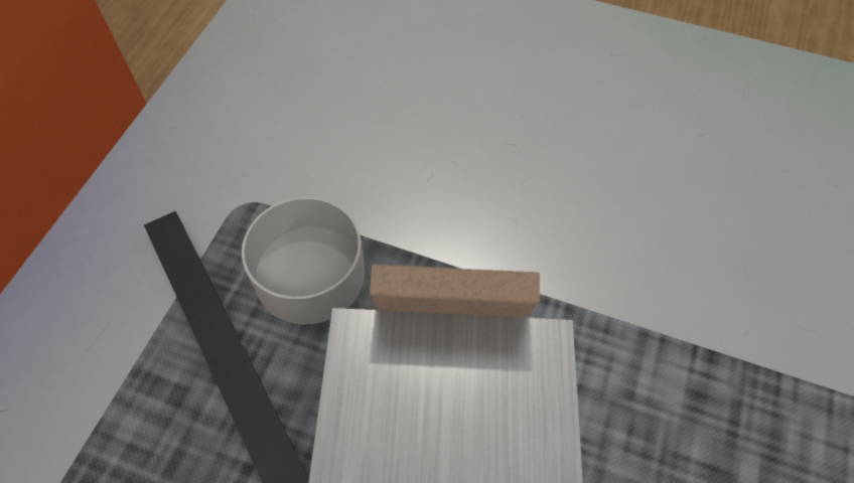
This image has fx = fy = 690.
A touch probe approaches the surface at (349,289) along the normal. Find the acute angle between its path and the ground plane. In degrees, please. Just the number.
0
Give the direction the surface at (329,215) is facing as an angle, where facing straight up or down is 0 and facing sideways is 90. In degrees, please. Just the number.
90
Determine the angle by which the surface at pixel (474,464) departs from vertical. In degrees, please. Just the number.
90
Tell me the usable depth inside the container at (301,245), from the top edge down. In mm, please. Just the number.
28
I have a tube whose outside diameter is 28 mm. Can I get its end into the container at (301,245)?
yes
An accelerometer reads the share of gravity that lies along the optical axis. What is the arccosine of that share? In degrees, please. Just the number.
31
